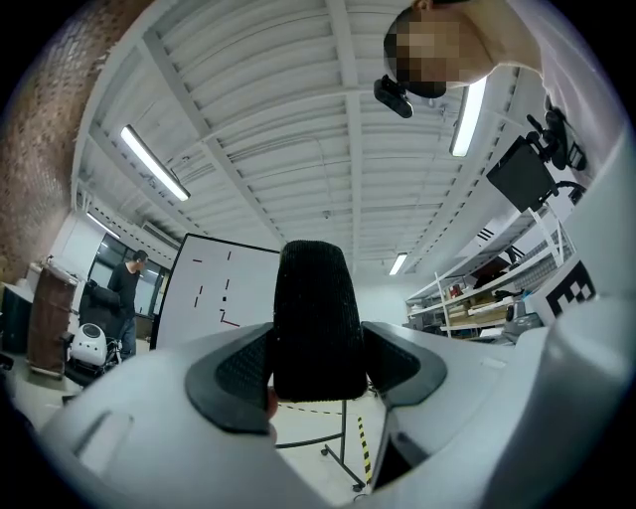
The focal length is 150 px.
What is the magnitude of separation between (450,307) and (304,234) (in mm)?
3049

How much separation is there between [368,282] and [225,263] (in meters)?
4.193

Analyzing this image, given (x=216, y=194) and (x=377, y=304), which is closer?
(x=216, y=194)

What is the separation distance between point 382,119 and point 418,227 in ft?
7.412

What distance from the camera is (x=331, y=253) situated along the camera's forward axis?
11.9cm

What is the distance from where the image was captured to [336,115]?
1176 millimetres

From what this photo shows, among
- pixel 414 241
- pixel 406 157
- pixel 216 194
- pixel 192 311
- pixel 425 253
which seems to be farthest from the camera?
pixel 425 253

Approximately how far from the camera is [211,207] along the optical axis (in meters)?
2.264

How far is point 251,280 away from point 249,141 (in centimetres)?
154.0

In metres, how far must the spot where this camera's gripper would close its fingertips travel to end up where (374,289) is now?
4.627

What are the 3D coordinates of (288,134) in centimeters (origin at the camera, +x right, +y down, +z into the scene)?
(-31.3, -125.5, 135.4)

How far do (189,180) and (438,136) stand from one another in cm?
335.6

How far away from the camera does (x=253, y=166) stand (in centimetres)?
167.8

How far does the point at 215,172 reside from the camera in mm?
1676

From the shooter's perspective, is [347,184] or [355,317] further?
[347,184]

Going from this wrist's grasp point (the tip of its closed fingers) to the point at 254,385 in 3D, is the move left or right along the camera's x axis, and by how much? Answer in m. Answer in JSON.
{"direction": "left", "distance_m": 0.050}

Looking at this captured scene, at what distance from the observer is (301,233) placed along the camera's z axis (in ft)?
9.866

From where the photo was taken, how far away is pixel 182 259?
0.780 metres

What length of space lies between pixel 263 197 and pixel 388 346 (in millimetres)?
2415

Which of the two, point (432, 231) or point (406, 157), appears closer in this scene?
point (406, 157)

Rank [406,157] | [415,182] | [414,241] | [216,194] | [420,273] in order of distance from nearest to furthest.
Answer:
[406,157] → [415,182] → [216,194] → [414,241] → [420,273]

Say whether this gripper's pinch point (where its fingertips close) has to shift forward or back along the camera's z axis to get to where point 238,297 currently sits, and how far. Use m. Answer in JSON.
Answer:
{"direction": "forward", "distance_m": 0.731}

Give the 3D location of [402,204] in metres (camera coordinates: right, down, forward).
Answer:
(1.394, -0.782, 2.217)

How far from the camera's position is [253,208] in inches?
82.72

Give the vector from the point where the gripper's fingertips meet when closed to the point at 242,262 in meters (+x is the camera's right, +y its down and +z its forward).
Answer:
(-0.512, 0.021, 0.838)

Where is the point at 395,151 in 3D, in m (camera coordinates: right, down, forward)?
(0.908, -1.184, 1.465)

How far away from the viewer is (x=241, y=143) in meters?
1.391
